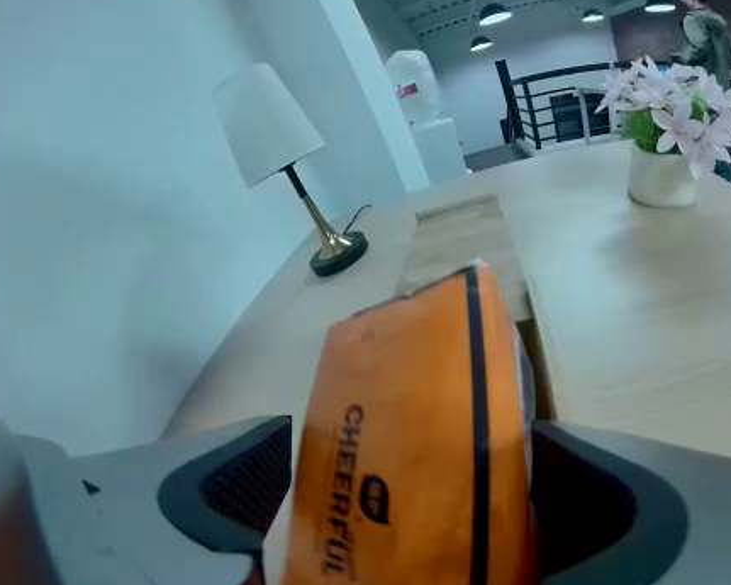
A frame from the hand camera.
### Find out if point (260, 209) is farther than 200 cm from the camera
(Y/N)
N

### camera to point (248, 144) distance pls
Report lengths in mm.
378 mm

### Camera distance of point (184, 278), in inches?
19 in

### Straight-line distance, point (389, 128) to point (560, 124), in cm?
340 cm

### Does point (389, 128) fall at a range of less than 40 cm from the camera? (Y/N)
N

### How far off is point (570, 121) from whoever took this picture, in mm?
2433 mm

